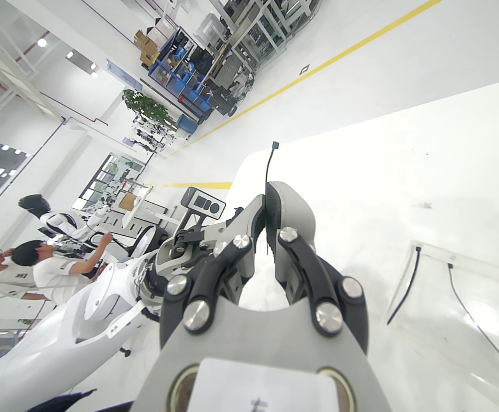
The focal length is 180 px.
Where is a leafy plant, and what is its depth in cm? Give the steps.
Pixel: (135, 100)
Edges: (141, 115), (151, 98)
Span in the image = √((151 - 141)² + (115 - 98)²) = 20 px
True span ≈ 53.5 cm
Distance = focal length × true span / span in the image = 180 × 53.5 / 20 = 481.5 cm
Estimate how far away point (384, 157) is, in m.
0.291
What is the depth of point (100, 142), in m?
5.367
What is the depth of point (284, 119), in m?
2.018
